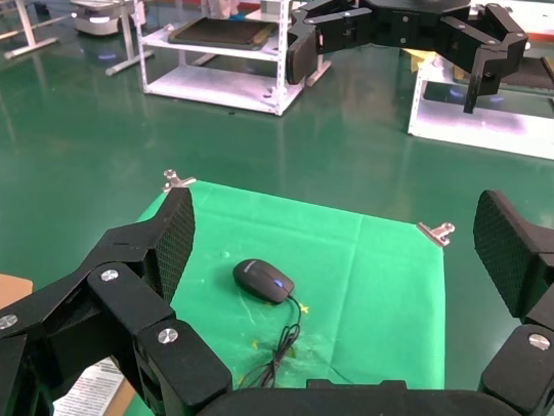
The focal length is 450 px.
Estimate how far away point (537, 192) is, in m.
2.148
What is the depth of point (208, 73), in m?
3.122
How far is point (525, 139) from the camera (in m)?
2.495
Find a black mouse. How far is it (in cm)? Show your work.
Pixel: (259, 278)
Edge pixels: (238, 264), (287, 297)
Size in pixels = √((287 - 238)² + (297 - 264)²) = 59 px
Actual size ≈ 9.7 cm
Distance = focal length × actual size / size in pixels = 450 × 9.7 / 59 = 74.0 cm
